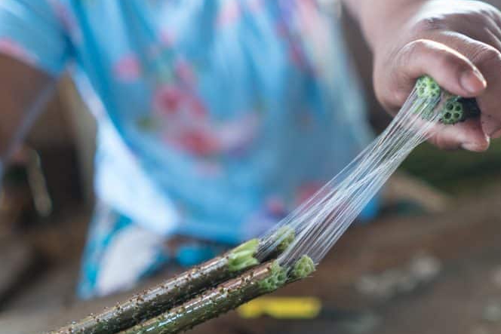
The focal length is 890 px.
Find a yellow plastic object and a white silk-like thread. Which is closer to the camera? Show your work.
Yellow plastic object: pixel (282, 307), depth ≈ 89.3 cm
White silk-like thread: pixel (353, 185), depth ≈ 56.9 cm
Comparison: 56.9 < 89.3
Closer: white silk-like thread
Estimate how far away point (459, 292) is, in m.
0.930
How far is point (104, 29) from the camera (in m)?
0.848
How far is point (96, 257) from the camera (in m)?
0.986
